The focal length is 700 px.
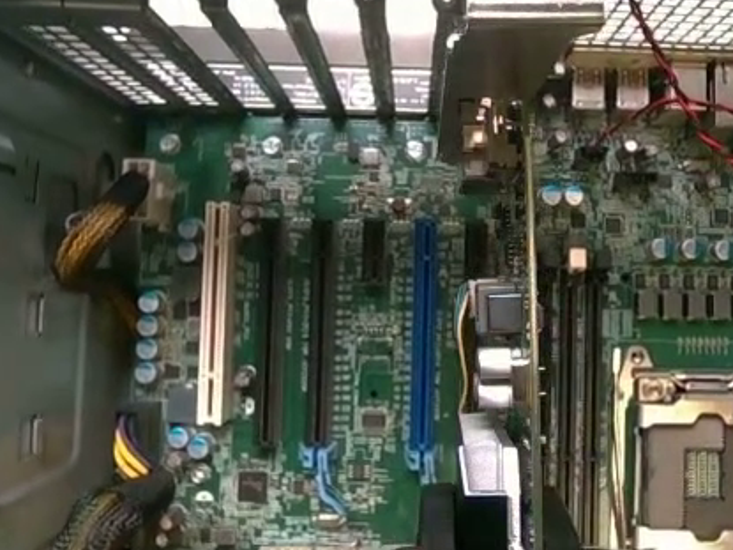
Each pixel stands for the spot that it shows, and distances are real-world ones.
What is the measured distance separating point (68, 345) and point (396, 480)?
0.13m

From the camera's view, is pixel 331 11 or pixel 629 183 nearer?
pixel 331 11

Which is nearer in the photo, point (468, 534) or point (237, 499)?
point (468, 534)

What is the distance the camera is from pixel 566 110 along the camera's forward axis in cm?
28.1

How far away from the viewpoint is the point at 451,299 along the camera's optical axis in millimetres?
282

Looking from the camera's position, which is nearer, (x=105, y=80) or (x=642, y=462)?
(x=105, y=80)

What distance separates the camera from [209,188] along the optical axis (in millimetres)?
291

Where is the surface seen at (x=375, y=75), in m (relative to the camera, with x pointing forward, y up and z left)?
(0.233, 0.067, -0.003)

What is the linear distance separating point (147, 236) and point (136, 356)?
0.161 feet

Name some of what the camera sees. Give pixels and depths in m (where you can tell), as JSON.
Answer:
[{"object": "gpu", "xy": [516, 343]}, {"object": "CPU socket", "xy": [709, 451], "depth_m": 0.273}]

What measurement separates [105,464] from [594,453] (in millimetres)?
191

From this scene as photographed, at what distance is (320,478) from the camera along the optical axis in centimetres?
27.1

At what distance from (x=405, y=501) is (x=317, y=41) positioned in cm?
18.0

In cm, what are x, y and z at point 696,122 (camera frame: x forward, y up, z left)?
(26.6, 6.1, -13.3)

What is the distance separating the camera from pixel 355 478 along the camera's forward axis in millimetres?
282

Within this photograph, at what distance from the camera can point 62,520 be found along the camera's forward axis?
0.26 m

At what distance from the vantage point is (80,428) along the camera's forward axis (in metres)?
0.26

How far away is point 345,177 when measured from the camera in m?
0.29
